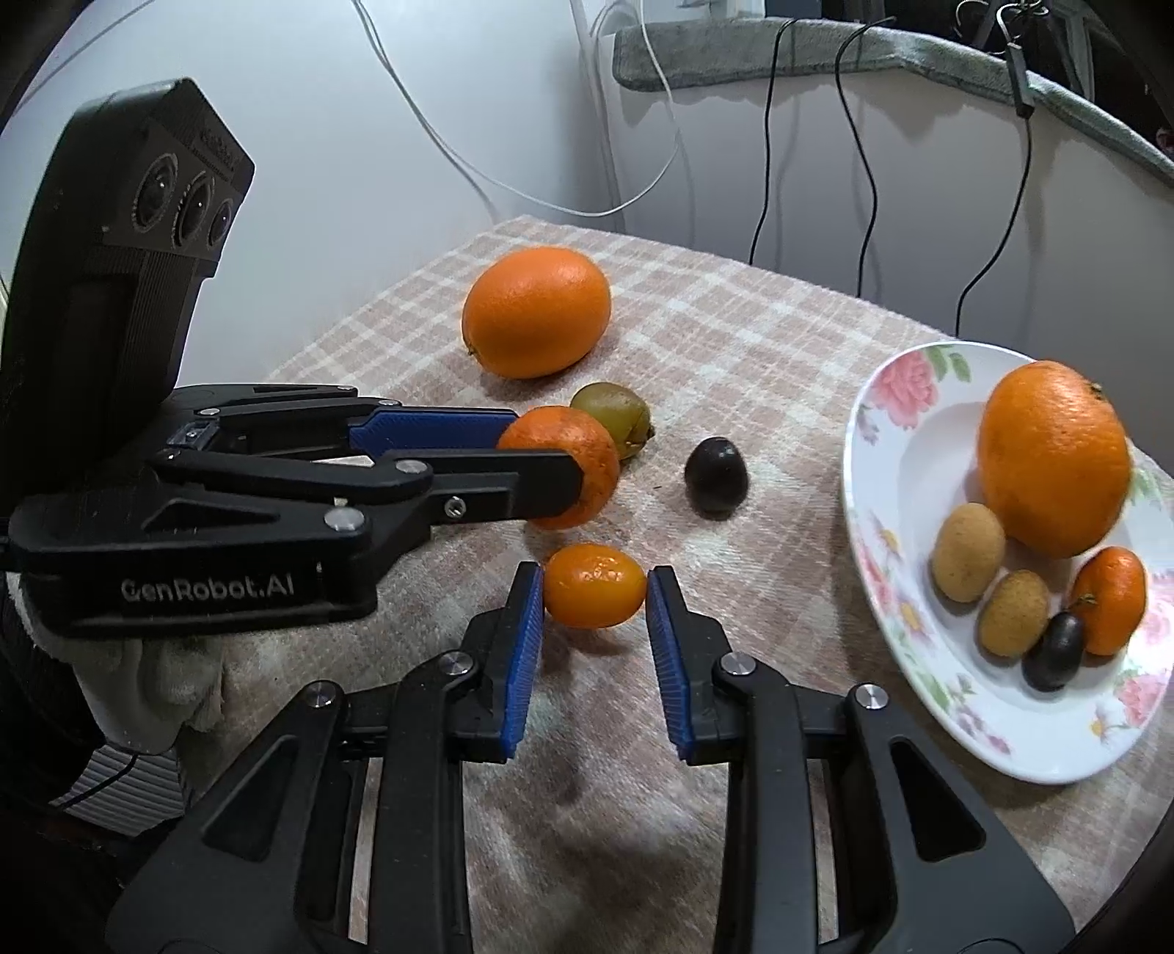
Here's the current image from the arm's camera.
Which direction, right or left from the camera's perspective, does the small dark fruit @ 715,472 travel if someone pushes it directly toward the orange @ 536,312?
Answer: left
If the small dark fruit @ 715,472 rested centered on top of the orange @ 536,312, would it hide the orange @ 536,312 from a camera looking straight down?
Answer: no
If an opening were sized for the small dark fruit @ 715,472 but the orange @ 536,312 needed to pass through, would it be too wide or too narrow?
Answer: too narrow
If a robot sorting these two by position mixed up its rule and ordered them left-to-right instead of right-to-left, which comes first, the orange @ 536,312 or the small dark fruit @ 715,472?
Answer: the orange
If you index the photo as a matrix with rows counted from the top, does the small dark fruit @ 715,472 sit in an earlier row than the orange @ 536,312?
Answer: no
